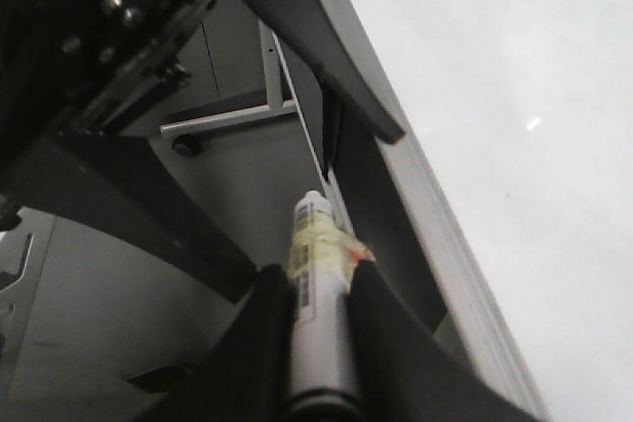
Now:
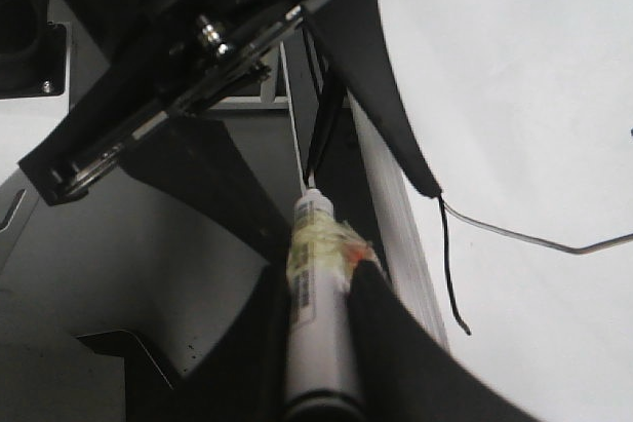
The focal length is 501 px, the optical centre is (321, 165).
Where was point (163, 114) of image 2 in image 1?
moved
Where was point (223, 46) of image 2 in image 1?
moved
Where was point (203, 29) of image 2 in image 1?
moved
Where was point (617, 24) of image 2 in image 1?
out of view
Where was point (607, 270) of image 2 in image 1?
out of view
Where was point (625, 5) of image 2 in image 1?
out of view
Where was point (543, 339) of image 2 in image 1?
[614, 286]
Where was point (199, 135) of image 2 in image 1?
moved
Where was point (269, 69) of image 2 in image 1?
moved
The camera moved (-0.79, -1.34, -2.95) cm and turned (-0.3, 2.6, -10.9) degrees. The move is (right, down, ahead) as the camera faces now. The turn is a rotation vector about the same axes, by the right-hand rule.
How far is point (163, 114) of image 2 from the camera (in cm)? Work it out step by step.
Match in image 1: it moved, so can't triangulate
Estimated depth ~ 14.5 cm
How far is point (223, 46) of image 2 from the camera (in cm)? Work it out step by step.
Match in image 1: it moved, so can't triangulate
Estimated depth ~ 14.3 cm
